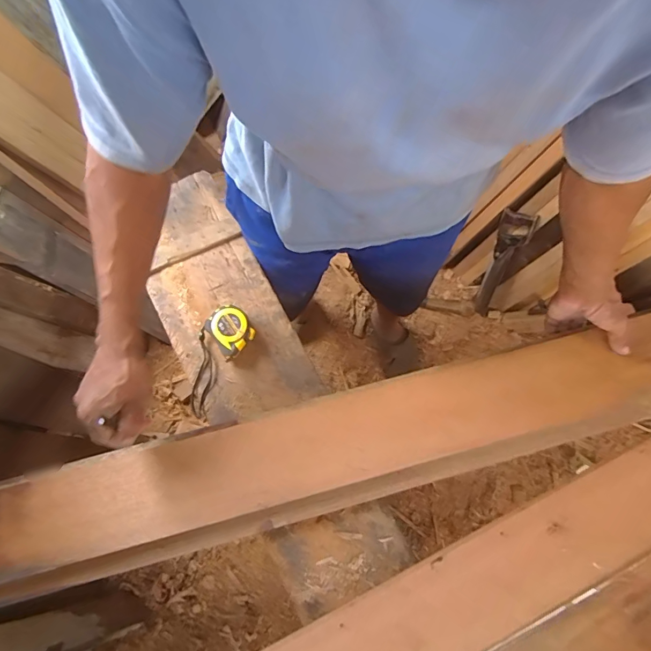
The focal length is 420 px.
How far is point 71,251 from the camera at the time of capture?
2.885 feet

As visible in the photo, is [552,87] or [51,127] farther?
[51,127]

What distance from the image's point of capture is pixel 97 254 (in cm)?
42.0

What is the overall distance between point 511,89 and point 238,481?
0.520 meters

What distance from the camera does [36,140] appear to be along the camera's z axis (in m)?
0.860

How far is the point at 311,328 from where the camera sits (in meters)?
1.312

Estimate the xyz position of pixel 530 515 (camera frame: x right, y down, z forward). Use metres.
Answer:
(0.291, 0.273, 0.609)

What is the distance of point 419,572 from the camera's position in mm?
571

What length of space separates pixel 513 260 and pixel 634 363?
0.732 metres

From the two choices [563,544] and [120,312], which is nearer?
[120,312]

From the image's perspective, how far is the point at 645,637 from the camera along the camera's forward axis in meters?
0.560

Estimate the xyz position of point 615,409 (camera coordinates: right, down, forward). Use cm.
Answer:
(42.7, 12.8, 64.9)

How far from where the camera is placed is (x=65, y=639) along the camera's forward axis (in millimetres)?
645

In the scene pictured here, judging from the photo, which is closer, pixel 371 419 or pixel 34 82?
pixel 371 419

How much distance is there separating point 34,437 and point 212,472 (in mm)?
387

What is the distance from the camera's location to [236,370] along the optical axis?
2.125 feet

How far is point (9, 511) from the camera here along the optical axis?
512 millimetres

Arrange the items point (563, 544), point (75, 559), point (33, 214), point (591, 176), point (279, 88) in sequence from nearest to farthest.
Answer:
point (279, 88) → point (591, 176) → point (75, 559) → point (563, 544) → point (33, 214)

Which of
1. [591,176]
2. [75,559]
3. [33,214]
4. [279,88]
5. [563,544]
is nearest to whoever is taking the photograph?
[279,88]

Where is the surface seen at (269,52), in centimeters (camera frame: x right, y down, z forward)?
(-3.4, -16.1, 25.4)

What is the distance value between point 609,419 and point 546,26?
1.927ft

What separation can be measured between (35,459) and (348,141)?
752 mm

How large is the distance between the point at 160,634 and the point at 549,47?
1110 millimetres
